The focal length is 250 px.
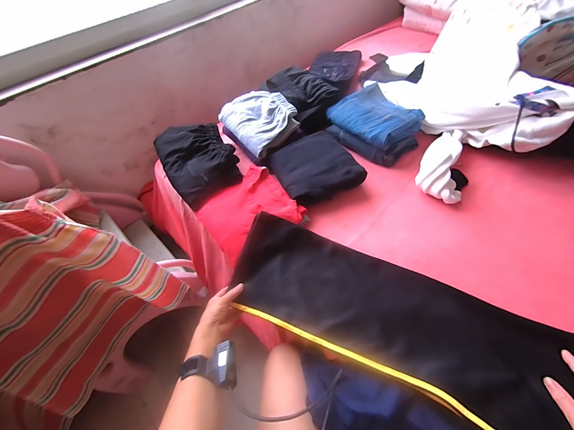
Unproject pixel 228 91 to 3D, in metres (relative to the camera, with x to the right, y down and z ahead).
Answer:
(-0.243, -0.512, 1.015)

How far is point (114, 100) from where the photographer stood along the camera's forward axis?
80.6 cm

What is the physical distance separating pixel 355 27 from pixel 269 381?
1571 mm

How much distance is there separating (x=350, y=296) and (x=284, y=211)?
24.4 cm

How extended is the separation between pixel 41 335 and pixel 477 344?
33.40 inches

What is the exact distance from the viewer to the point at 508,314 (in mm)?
464

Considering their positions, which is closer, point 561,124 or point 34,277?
point 34,277

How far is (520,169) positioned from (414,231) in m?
0.372

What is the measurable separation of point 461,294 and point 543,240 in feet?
0.868

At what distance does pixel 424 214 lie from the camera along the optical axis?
0.611m

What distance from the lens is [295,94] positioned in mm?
802

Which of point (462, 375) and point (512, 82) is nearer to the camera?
point (462, 375)

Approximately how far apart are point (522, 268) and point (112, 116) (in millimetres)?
1216

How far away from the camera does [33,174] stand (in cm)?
71.4

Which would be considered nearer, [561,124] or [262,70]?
[561,124]

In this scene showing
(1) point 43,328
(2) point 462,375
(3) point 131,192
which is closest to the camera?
(2) point 462,375

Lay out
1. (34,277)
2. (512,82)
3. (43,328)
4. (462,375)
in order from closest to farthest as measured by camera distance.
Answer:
(462,375)
(34,277)
(43,328)
(512,82)

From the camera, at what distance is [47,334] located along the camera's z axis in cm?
51.6

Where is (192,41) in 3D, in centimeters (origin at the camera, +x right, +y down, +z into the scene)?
(-32.7, -60.1, 84.7)

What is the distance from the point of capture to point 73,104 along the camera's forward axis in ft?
2.399

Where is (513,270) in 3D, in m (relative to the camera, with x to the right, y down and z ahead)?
(0.489, 0.121, 0.529)

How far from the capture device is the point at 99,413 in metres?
0.825

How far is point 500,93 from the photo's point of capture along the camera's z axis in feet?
2.349
